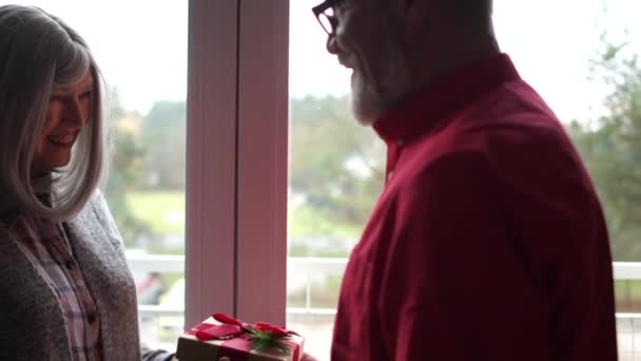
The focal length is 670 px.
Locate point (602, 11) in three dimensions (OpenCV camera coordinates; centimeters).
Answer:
(60, -36, 143)

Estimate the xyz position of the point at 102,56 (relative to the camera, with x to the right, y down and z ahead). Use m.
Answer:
(-0.49, -0.28, 1.51)

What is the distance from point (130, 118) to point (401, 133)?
2.69 feet

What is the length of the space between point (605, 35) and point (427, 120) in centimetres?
74

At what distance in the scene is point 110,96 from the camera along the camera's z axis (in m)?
1.26

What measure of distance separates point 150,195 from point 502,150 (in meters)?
0.97

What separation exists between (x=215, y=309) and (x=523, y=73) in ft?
2.76

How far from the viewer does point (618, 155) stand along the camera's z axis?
4.81 ft

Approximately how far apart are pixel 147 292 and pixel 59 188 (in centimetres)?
46

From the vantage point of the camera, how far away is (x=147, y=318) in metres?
1.60

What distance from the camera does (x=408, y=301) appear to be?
779mm

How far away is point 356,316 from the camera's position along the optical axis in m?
0.87

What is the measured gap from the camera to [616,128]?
1454 mm

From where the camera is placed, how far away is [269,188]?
1.47 m

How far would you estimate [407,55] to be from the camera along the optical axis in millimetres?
906

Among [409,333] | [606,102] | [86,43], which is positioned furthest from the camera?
[606,102]

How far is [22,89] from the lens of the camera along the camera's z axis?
3.48ft

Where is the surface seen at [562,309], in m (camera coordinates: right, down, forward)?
(0.29, 0.16, 0.81)

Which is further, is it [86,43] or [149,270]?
[149,270]

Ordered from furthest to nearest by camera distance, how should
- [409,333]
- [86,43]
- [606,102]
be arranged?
1. [606,102]
2. [86,43]
3. [409,333]

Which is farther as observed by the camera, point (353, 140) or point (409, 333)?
point (353, 140)

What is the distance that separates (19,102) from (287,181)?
0.59 meters

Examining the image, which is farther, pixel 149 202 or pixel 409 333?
pixel 149 202
